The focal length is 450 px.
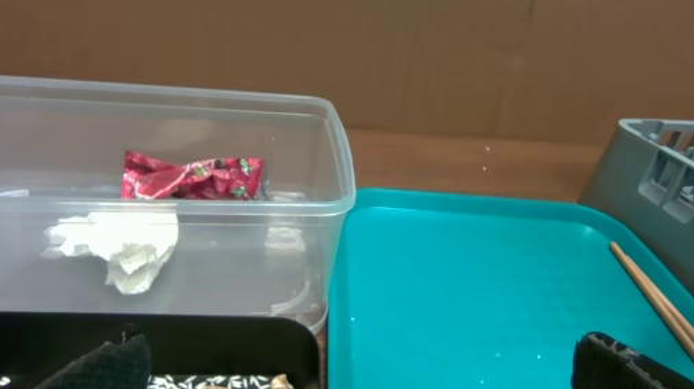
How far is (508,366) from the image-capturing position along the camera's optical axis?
296 mm

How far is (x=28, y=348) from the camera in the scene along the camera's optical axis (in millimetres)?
249

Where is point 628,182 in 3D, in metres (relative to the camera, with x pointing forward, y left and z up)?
(0.448, -0.292, 0.012)

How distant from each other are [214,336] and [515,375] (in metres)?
0.194

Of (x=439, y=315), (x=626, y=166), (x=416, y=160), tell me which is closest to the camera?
(x=439, y=315)

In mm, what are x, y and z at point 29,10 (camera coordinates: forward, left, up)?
(516, 362, 211)

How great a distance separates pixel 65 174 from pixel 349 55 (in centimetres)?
34.2

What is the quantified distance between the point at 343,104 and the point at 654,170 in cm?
36.8

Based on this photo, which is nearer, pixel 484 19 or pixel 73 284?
pixel 73 284

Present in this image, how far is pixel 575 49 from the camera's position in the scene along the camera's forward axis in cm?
58.5

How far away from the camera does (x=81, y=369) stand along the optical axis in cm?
7.5

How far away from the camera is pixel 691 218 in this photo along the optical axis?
15.11 inches

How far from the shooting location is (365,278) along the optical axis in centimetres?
35.7

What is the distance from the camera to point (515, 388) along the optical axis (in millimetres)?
282

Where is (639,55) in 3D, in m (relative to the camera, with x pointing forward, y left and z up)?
(0.596, -0.405, 0.193)

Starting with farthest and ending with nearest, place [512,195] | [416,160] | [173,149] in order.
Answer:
[416,160], [512,195], [173,149]

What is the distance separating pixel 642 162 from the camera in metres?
0.433

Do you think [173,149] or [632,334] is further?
[173,149]

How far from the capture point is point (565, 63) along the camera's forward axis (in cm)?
59.3

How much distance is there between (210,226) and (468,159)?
16.05 inches

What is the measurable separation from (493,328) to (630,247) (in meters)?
0.197

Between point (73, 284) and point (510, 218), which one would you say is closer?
point (73, 284)

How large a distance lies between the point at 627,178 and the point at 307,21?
1.317ft
